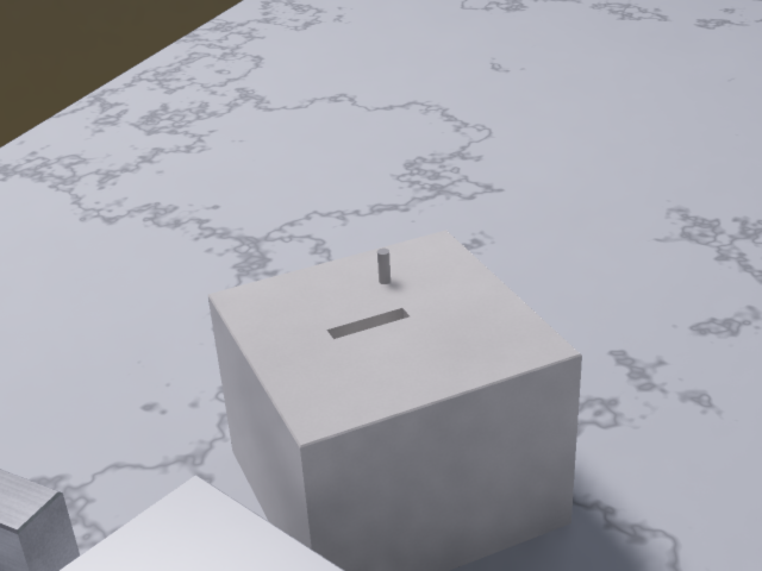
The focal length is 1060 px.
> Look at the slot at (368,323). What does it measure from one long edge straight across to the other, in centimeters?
0.6
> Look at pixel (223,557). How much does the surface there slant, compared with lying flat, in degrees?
0
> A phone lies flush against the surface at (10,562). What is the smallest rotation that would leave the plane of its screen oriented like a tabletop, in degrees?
90
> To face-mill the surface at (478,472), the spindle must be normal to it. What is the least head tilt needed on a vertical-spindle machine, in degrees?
90
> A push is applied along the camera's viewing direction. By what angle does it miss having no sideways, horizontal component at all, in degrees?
58
